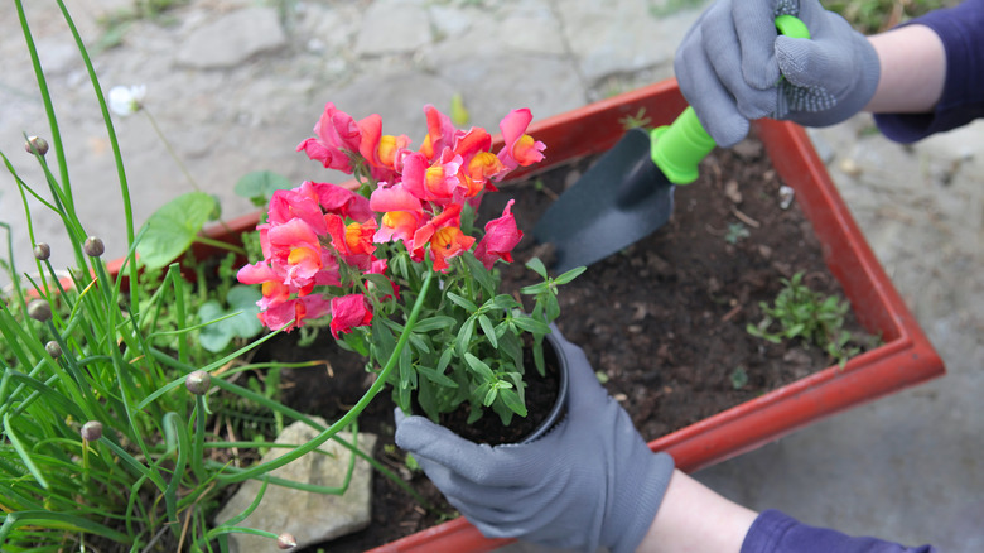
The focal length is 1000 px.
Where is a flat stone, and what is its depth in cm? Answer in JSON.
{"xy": [232, 39], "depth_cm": 105.4}
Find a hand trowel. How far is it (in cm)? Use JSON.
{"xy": [630, 187], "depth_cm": 75.0}
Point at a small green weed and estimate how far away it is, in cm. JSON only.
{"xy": [806, 320], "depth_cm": 73.3}
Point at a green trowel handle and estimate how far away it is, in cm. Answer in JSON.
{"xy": [691, 133], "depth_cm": 68.7}
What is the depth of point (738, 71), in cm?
62.2
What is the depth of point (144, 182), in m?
0.961
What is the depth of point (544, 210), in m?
0.796
